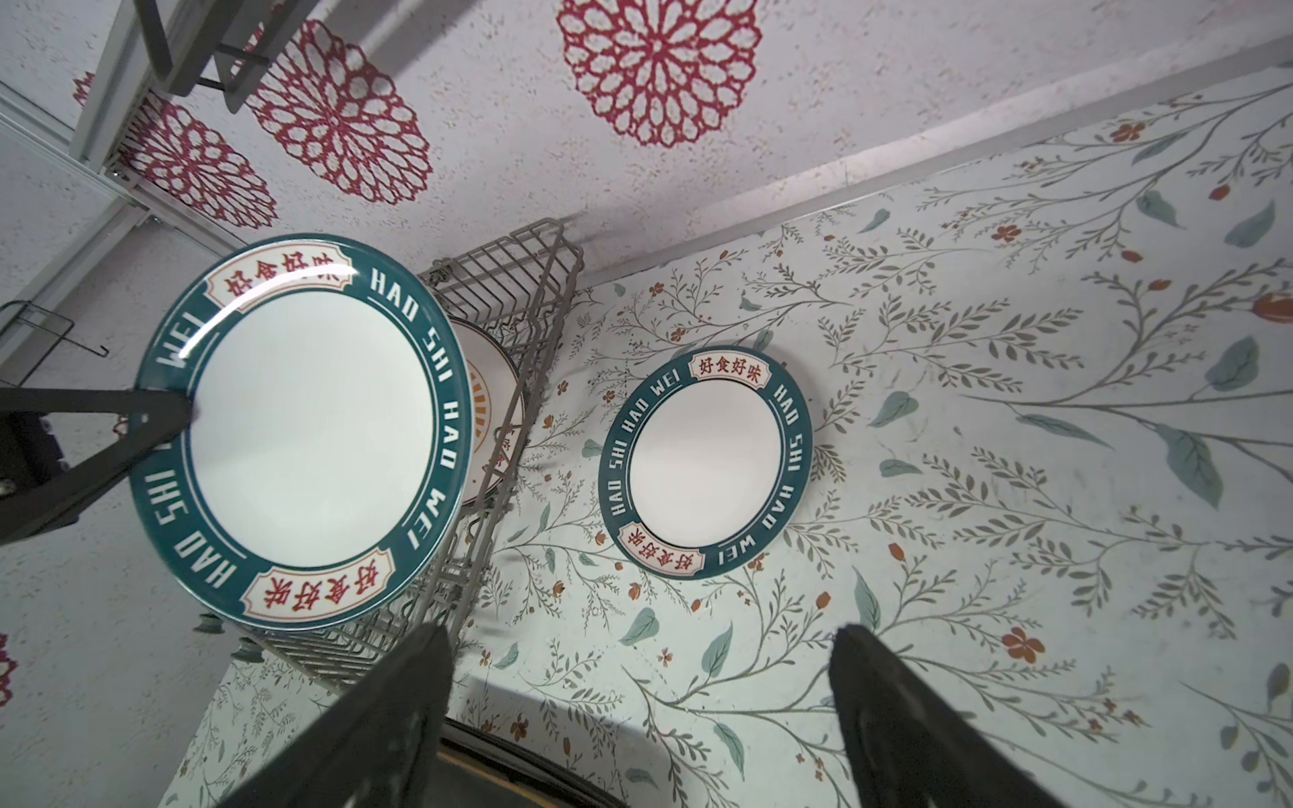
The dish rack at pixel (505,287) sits 65.4 cm from the camera.
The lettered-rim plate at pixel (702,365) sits 39.4 cm from the camera.
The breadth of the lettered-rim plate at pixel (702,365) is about 17.8 cm.
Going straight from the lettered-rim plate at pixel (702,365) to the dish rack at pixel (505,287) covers 38.1 cm.
